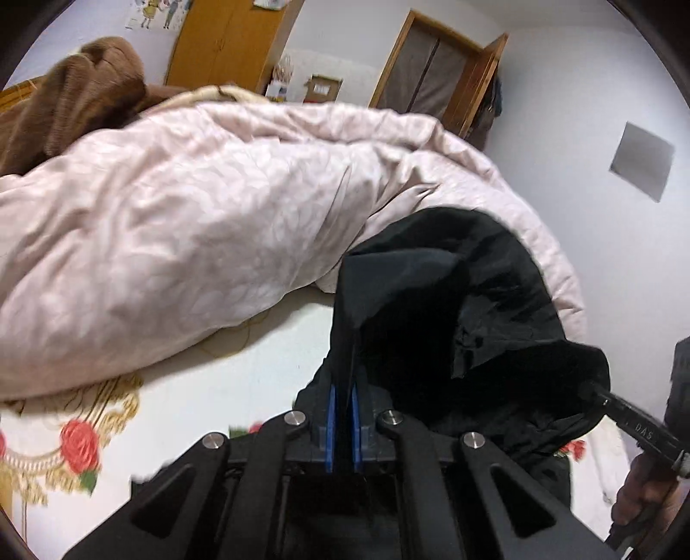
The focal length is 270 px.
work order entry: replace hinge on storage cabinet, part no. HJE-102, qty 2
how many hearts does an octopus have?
three
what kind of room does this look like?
a bedroom
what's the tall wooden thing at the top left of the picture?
a wardrobe
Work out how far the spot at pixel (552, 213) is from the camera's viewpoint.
116.2 cm
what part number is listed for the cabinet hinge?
The part number listed is HJE-102.
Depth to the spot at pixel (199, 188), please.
20.0 cm
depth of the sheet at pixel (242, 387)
27.0 cm
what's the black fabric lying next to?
a pale pink duvet
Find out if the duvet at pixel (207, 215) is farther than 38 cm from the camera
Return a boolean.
False
